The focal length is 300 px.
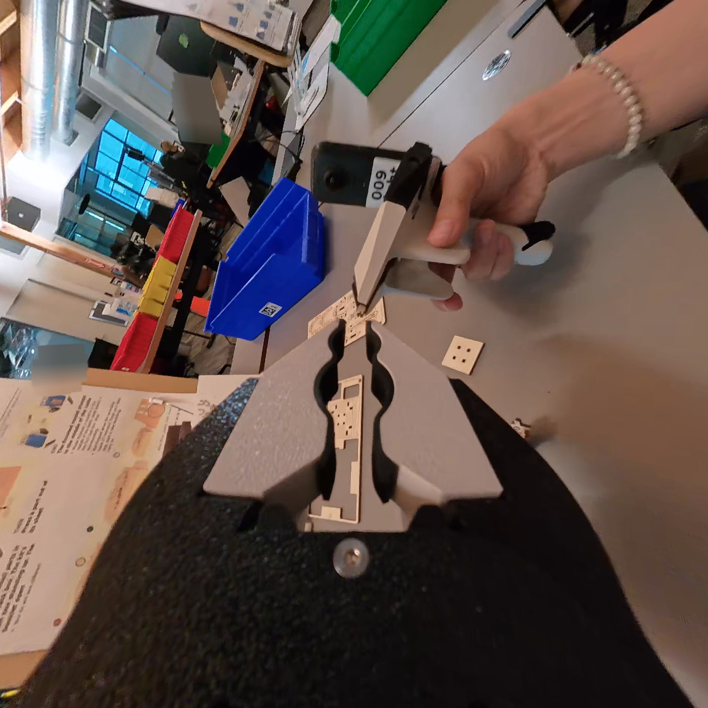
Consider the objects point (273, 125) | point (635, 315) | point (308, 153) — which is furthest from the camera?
point (273, 125)

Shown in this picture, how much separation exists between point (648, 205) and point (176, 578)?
0.33 meters

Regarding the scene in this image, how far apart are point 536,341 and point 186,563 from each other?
0.27 meters

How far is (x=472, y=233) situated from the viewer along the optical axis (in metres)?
0.20

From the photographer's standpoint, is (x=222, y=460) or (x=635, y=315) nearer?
(x=222, y=460)

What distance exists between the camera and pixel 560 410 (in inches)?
8.48

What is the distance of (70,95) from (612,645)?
7.78 metres

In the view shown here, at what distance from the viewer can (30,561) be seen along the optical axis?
0.34 metres

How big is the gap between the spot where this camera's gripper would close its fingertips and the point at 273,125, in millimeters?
4281

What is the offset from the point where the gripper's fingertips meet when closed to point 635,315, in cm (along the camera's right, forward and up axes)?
(19.2, 4.9, 1.2)

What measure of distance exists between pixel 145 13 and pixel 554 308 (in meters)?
1.17

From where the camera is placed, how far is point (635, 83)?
0.19 metres

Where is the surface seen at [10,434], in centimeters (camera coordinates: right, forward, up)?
(-44.1, 38.1, -10.4)

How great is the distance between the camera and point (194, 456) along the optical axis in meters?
0.07

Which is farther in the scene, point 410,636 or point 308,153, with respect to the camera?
point 308,153

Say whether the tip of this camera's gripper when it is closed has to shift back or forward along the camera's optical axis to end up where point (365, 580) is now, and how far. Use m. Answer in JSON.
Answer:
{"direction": "back", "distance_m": 0.105}

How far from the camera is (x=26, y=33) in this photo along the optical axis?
3900 millimetres

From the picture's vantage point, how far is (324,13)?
396.5cm

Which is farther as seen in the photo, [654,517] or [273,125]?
[273,125]

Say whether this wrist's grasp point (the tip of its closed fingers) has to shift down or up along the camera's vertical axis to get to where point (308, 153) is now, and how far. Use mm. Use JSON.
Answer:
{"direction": "up", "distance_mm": 555}

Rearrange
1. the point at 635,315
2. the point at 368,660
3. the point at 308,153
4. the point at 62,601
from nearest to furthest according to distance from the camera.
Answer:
1. the point at 368,660
2. the point at 635,315
3. the point at 62,601
4. the point at 308,153

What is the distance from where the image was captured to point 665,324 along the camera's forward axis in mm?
189

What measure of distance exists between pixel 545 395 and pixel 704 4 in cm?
25.0

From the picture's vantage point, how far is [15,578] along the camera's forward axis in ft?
1.07

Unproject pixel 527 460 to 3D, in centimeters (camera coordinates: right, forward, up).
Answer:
(4.1, 7.1, -2.5)

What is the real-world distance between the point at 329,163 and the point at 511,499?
26.7 centimetres

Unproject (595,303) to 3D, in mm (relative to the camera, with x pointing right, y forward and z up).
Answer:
(180, 221, 38)
